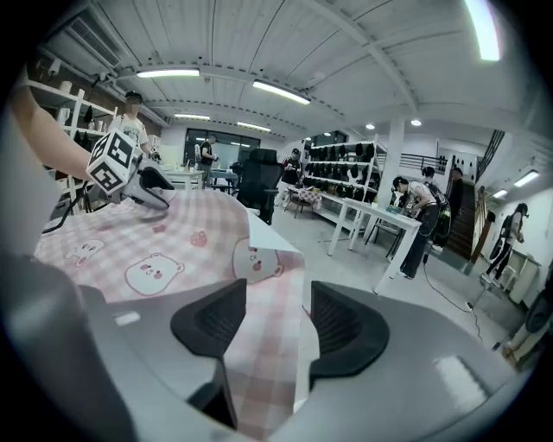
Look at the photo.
- camera to pixel [210, 174] distance pls
Measure in m.
- ~2.98 meters
- Compute the depth of pixel [384, 182] in camera coordinates. Measure in m.
- ~2.07 meters
- From the camera, how far is pixel [308, 249] (m)?
- ~1.71 meters
